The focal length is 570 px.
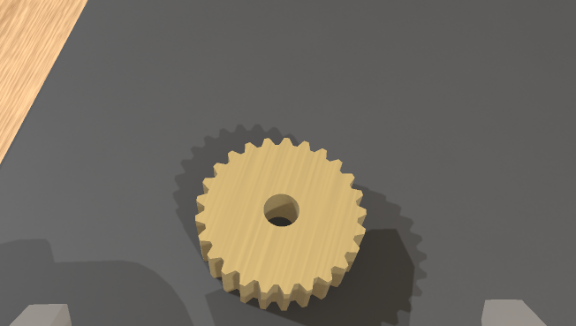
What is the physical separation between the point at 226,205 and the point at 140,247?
2.5 centimetres

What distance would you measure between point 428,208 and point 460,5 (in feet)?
0.25

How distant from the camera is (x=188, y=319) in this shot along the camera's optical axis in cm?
12.9

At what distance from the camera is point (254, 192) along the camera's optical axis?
0.432ft

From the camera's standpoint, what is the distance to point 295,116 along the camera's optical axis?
0.520ft

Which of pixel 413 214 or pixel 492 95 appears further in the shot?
pixel 492 95

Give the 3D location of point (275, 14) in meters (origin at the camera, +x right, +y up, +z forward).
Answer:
(-0.004, 0.046, 0.177)

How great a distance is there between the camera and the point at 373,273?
0.449 ft

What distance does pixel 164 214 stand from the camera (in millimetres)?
141

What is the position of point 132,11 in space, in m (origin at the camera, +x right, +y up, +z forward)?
(-0.048, 0.046, 0.174)

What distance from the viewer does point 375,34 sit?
0.575ft

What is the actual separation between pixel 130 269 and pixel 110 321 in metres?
0.01

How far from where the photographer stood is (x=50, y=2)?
4.277ft

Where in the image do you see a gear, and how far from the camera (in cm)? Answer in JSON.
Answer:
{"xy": [269, 246], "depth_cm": 12.5}

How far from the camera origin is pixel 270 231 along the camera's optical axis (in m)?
0.13
